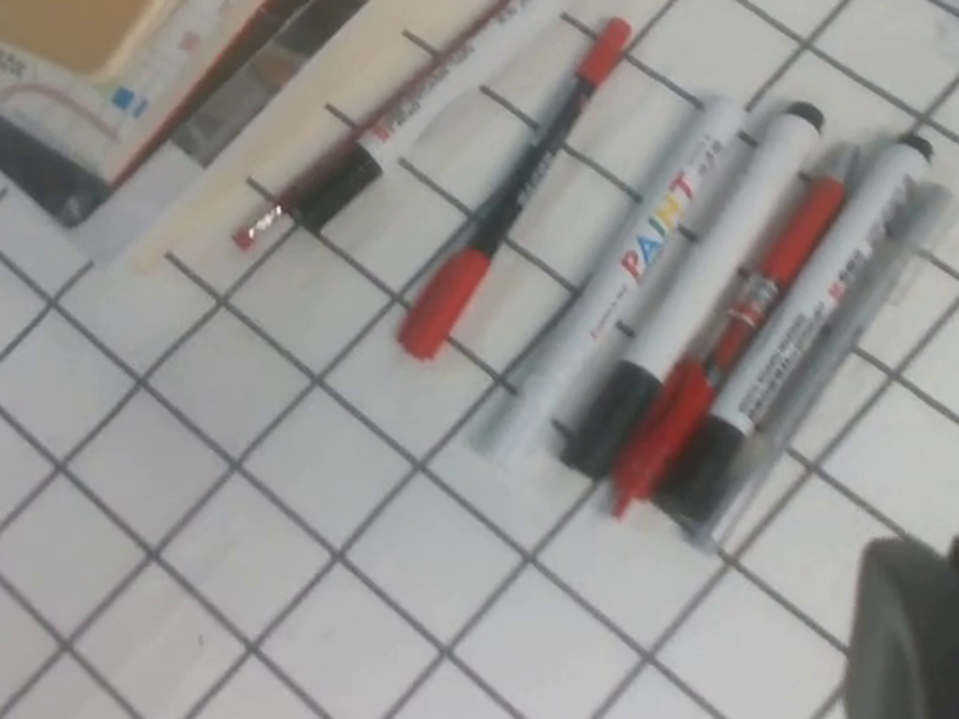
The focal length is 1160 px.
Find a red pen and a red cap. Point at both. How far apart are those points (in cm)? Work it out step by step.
Red pen: at (690, 389), depth ~ 36.9 cm
Red cap: at (448, 293), depth ~ 38.6 cm
Offset across the image ~ 8.4 cm
Depth offset = 38.6 - 36.9 = 1.7 cm
Straight-line distance = sqrt(offset across the image**2 + depth offset**2) = sqrt(8.4**2 + 1.7**2) = 8.6 cm
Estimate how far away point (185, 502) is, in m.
0.389
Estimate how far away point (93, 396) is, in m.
0.404
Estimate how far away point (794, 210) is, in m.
0.387
